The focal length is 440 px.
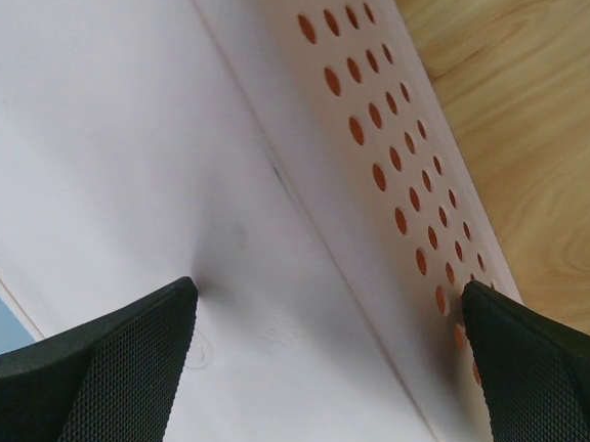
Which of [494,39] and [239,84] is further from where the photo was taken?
[494,39]

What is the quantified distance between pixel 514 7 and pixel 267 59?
0.315 feet

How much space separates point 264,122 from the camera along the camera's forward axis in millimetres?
106

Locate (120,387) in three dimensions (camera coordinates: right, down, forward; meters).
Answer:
(-0.038, 0.036, 0.098)

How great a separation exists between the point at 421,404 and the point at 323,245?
52 millimetres

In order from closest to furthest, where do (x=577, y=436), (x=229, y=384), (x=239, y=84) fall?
(x=577, y=436) < (x=239, y=84) < (x=229, y=384)

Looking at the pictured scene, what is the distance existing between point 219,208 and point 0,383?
0.067 meters

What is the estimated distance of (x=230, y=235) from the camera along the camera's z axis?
0.124 metres

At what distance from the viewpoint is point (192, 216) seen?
12.8cm

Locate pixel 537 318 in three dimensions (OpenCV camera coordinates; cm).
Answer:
(5.9, 2.4, 10.2)

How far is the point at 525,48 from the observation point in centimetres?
14.7

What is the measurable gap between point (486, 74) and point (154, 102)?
11.5cm

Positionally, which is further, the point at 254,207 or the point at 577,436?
the point at 254,207

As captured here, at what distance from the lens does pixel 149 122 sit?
12.2 centimetres

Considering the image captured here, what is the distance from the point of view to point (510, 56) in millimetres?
150

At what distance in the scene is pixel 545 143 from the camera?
157 millimetres

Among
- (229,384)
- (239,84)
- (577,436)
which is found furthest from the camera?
(229,384)

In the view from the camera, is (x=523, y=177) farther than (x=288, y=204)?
Yes

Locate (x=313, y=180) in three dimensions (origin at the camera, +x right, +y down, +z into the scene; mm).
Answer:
(5, -10, 108)

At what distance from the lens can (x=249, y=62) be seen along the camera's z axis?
10.3 cm

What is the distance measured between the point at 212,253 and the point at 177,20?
0.200 ft

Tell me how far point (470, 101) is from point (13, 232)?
183 millimetres

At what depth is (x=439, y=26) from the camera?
0.513 ft
